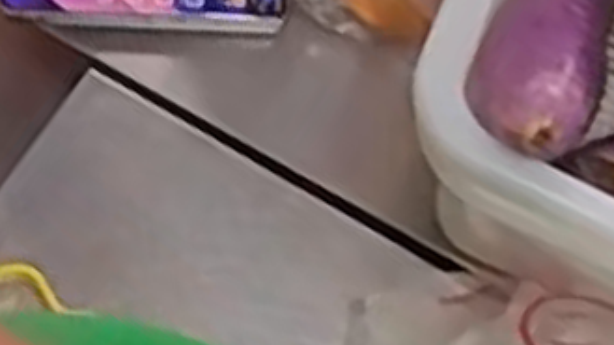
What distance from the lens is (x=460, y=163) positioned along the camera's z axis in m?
0.569

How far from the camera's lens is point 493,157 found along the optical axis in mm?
561

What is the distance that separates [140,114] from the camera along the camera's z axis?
70.6 cm

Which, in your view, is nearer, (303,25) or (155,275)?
(155,275)

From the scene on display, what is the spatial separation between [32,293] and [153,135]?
0.117 m

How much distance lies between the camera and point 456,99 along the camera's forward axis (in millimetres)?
563

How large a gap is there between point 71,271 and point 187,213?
0.217 ft

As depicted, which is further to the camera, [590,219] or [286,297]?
[286,297]

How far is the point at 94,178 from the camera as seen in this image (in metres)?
0.684

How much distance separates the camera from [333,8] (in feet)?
2.432

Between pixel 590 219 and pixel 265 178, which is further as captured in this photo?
pixel 265 178

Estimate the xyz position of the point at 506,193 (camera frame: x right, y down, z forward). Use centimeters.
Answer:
(8.3, 0.8, 56.8)

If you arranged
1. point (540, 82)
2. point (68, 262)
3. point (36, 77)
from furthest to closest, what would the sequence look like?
point (36, 77), point (68, 262), point (540, 82)

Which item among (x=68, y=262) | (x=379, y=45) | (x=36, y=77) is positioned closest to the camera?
(x=68, y=262)

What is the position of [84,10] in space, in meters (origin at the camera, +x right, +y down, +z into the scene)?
(-0.122, -0.089, 0.725)

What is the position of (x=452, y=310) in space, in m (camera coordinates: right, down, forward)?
(0.071, 0.067, 0.671)

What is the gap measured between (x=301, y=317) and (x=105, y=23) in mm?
197

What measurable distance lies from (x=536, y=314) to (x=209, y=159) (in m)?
0.193

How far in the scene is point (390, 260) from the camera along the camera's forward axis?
2.261 ft

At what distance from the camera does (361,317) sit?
0.665m

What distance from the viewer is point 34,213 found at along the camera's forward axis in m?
0.674

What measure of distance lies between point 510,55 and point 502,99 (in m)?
0.029

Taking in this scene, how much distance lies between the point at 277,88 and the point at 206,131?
46 mm
